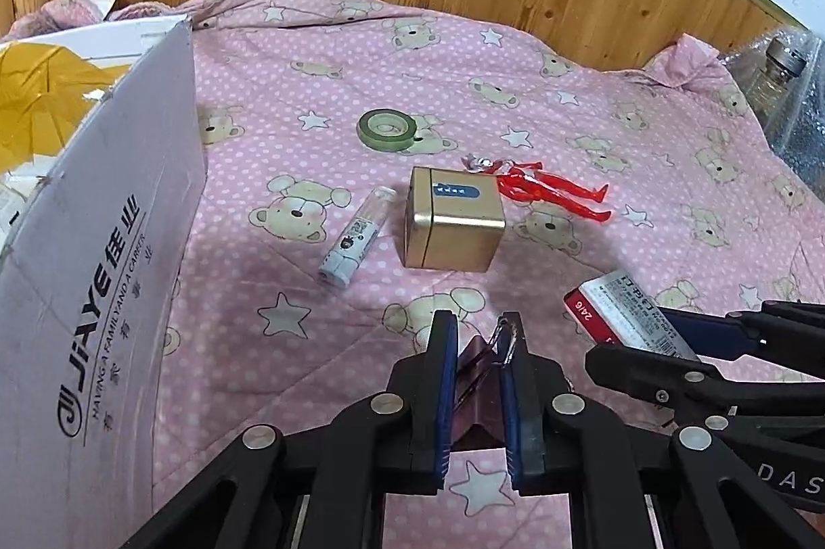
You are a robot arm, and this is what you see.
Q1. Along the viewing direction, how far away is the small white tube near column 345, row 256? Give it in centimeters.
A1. 23.1 cm

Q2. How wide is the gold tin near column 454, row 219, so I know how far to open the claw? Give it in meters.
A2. 0.055 m

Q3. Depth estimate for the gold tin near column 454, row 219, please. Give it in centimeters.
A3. 22.3 cm

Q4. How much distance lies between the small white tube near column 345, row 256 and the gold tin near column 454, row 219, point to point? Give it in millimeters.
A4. 67 mm

